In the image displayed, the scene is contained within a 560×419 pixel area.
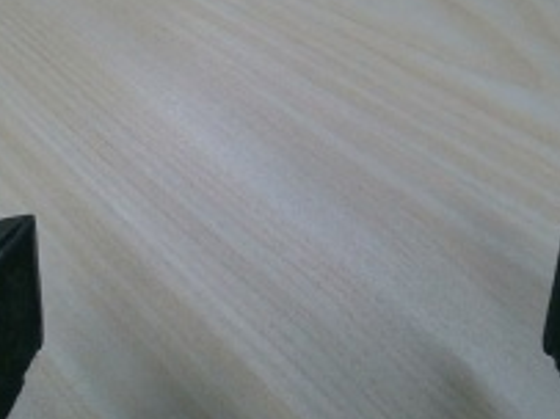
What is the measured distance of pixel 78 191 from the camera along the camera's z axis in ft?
0.46

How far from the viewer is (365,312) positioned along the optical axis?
5.03 inches

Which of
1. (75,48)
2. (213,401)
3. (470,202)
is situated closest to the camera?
(213,401)

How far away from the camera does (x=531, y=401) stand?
120 mm

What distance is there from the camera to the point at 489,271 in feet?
0.44

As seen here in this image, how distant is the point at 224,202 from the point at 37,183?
0.151 feet

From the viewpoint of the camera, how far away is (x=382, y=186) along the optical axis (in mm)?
143

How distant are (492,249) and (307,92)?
0.06m

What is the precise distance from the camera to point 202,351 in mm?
123

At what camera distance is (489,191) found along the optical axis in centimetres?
14.3

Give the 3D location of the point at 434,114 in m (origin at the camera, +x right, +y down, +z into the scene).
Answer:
(0.038, -0.024, 0.153)

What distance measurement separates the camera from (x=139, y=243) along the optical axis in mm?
134

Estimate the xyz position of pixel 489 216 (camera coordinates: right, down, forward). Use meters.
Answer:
(0.047, 0.002, 0.140)

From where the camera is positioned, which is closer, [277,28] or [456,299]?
[456,299]

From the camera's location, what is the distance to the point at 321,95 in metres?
0.16

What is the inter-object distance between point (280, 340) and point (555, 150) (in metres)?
0.08

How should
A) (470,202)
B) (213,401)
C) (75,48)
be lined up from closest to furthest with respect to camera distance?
(213,401) → (470,202) → (75,48)

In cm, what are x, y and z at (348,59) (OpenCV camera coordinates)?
(1.8, -4.0, 16.2)

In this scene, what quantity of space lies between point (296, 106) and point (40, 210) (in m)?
0.07

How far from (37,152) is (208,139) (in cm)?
4.3

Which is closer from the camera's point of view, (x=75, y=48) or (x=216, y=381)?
(x=216, y=381)

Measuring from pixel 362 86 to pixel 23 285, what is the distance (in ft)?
0.34

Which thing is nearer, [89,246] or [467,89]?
[89,246]
